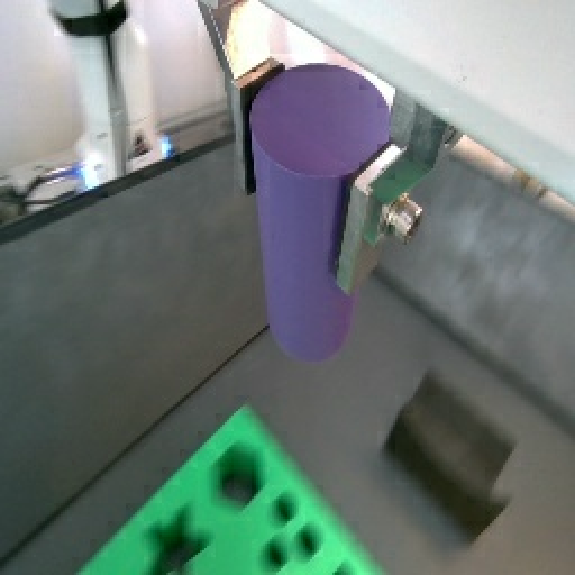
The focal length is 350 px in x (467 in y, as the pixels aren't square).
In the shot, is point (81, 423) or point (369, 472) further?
point (369, 472)

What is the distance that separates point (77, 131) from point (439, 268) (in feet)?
2.698

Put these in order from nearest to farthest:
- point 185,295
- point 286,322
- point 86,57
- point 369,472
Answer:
point 286,322 < point 369,472 < point 185,295 < point 86,57

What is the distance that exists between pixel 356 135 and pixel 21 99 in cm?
86.3

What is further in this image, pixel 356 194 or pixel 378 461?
pixel 378 461

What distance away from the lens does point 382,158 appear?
4.33 inches

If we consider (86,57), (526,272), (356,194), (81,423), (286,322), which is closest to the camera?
(356,194)

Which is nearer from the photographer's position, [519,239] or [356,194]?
[356,194]

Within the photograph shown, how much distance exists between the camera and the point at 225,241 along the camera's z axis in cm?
49.9

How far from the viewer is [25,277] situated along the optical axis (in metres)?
0.357

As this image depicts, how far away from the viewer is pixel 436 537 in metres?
0.392

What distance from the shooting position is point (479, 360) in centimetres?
55.1

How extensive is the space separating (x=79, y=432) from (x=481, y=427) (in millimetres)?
480

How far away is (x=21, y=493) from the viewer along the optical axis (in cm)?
34.5

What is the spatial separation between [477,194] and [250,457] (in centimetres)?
49.2

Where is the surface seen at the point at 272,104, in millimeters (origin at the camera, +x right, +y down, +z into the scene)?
(-3, -51, 129)

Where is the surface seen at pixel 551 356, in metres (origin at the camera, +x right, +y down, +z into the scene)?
(0.398, 0.073, 0.512)

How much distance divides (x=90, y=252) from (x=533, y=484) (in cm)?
57.8

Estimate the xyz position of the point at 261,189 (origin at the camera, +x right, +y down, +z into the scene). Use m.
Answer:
(-0.007, -0.028, 0.129)

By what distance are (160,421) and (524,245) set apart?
1.878 feet

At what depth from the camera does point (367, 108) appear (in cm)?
12.7

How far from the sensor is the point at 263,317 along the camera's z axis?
532 millimetres

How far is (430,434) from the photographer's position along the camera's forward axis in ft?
1.501
